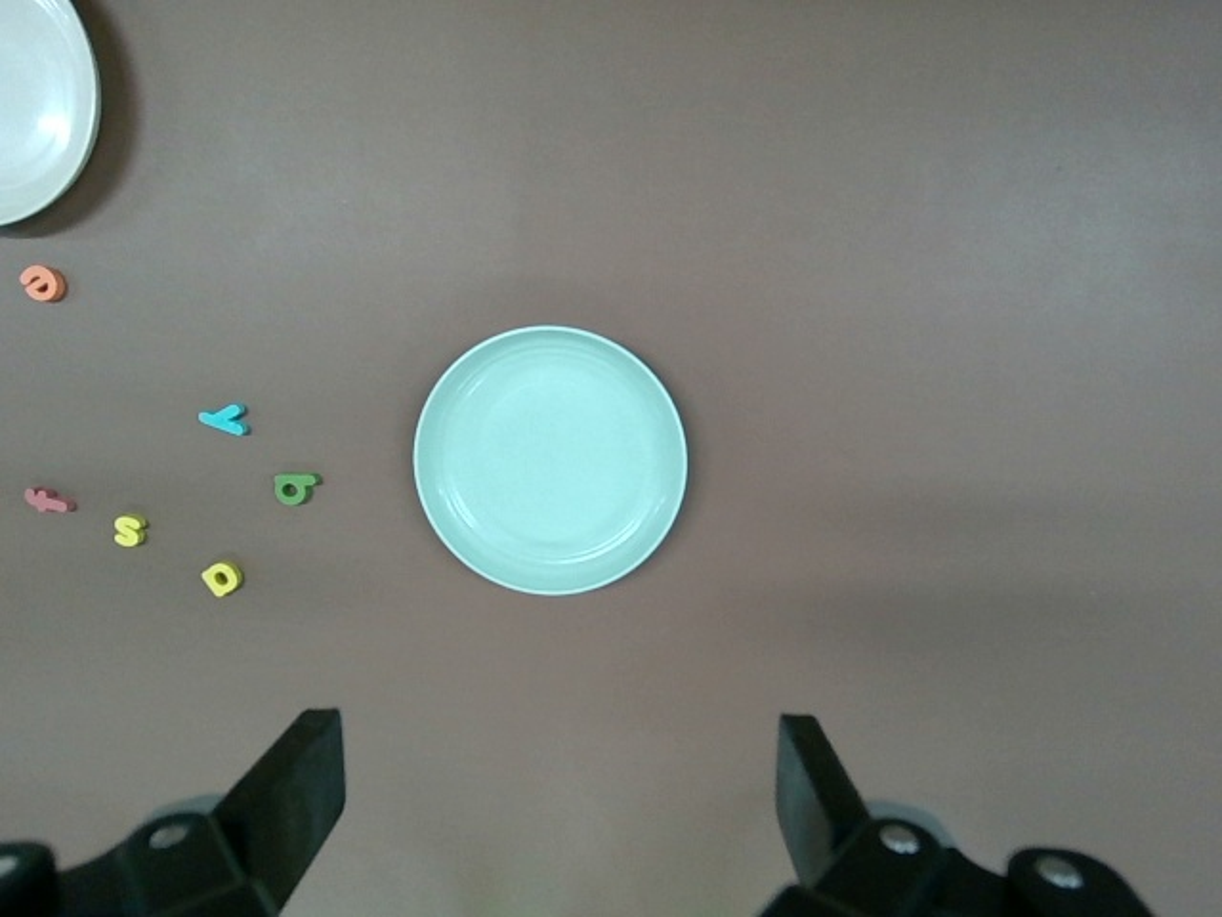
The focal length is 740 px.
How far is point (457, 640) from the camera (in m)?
0.59
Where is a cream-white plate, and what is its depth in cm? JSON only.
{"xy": [48, 67], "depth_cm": 51.4}
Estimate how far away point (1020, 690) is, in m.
0.58
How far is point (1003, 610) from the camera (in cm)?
56.5
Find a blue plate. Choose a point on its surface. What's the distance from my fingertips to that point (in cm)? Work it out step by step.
Where the fingertips would meet: at (567, 730), depth ~ 16.4 cm
Blue plate: at (548, 434), depth ~ 55.0 cm
Ahead = object depth - fingertip depth = 55.0 - 16.4 = 38.6 cm
Right of the fingertips ~ -3.9 cm
Down from the fingertips ~ -8.0 cm
Distance = sqrt(ahead**2 + right**2 + down**2) = sqrt(38.6**2 + (-3.9)**2 + (-8.0)**2) = 39.6 cm
